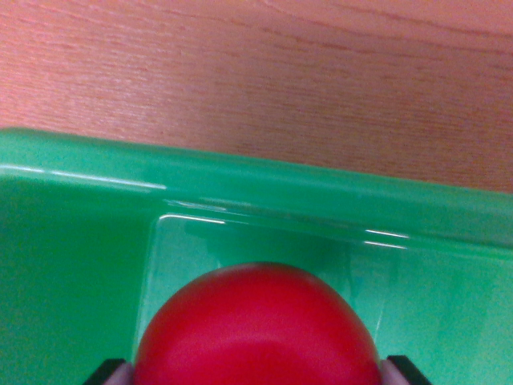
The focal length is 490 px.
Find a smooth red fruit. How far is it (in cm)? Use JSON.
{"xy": [256, 337], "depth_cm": 12.5}
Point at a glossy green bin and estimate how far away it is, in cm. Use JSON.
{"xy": [72, 265], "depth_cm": 18.5}
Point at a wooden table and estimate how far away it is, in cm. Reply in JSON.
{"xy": [256, 72], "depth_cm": 24.5}
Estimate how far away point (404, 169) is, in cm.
24.8
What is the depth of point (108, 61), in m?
0.247
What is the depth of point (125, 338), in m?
0.246
